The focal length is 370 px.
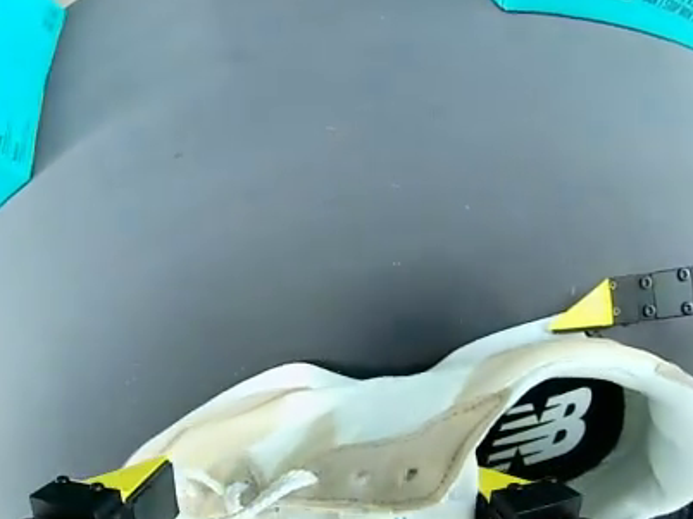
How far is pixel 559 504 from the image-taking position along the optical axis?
0.06 m

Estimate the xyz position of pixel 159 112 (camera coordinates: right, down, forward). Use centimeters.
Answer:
(-13.3, -11.6, 23.1)

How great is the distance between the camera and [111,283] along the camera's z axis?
0.681 ft

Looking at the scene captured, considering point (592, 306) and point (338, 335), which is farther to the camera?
point (338, 335)

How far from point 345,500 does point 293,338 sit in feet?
0.40

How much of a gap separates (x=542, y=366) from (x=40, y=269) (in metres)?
0.33

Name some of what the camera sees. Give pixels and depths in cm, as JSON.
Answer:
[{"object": "shoe", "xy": [343, 421], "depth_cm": 11.2}, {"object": "dark insole", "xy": [555, 431], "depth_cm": 13.2}]

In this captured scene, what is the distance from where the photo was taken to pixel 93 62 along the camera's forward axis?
25.9 centimetres

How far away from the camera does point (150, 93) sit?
0.24 metres

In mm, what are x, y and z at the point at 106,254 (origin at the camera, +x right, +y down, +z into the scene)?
(-163, -10, 212)

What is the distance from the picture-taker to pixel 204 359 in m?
0.19

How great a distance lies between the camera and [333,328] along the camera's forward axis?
0.622 feet

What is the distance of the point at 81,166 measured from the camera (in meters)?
0.23

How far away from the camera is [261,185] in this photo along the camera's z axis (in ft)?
0.69

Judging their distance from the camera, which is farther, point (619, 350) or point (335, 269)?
point (335, 269)

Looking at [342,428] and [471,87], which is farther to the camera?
[471,87]

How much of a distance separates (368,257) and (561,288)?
113 millimetres

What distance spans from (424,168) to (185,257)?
150 millimetres
